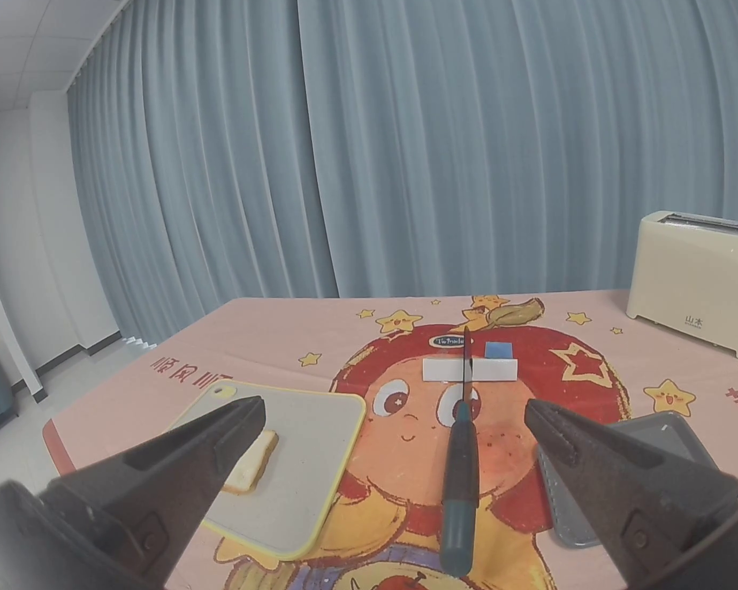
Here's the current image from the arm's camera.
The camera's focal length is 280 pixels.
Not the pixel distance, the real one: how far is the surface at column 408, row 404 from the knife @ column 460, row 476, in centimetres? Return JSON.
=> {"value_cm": 15.2}
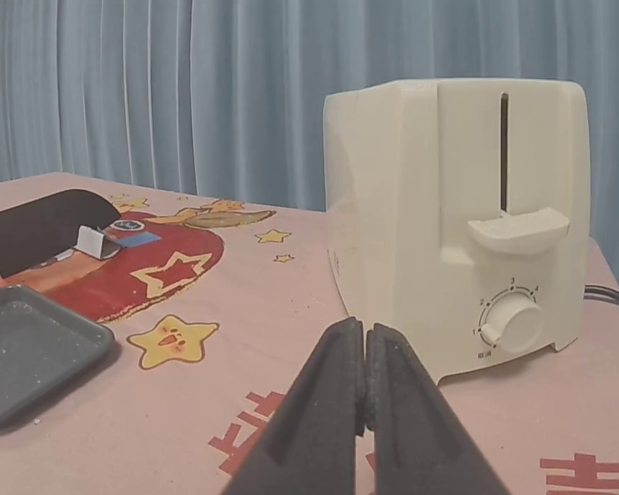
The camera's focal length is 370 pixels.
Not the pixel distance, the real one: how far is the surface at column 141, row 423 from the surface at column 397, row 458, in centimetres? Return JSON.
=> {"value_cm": 17.1}
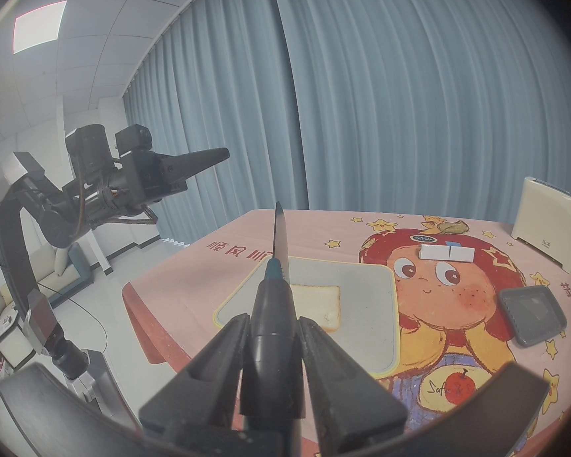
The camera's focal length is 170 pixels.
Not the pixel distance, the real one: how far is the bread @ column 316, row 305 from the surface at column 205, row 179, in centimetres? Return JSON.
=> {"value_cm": 168.0}
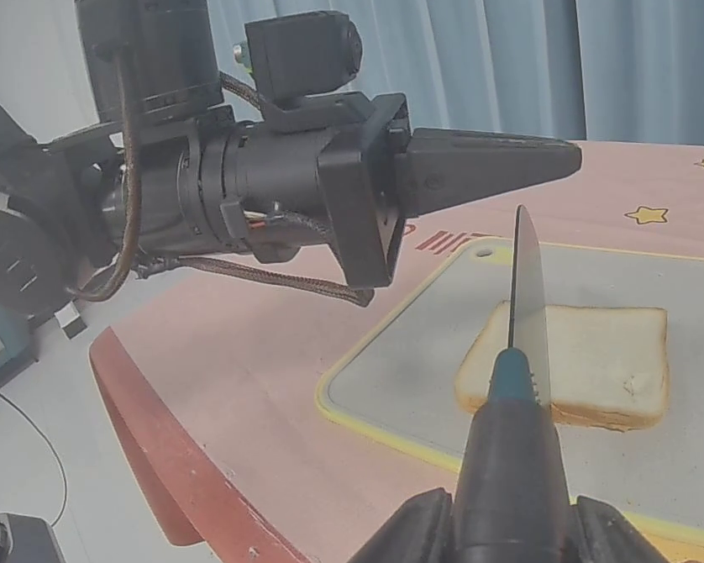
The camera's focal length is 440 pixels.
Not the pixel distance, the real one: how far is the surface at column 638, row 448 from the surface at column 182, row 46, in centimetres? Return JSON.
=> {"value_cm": 24.3}
